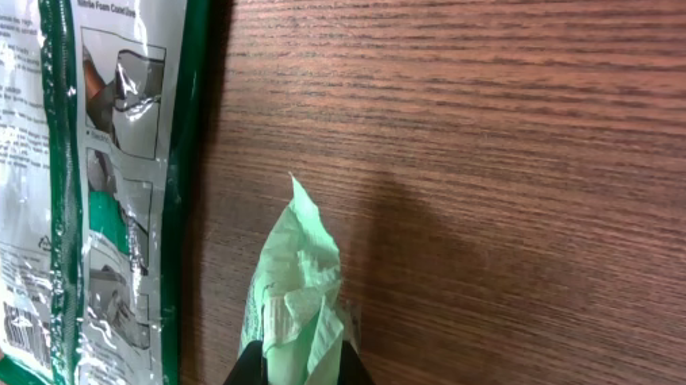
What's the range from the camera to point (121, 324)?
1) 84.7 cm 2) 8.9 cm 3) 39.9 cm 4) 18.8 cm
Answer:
4
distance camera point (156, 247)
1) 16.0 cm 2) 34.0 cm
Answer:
1
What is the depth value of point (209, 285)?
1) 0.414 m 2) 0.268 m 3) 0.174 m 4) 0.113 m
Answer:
3
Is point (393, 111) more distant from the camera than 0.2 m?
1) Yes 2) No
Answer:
2
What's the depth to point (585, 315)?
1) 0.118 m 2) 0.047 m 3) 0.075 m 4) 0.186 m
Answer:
1
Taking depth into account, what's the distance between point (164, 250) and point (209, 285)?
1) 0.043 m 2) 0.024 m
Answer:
2
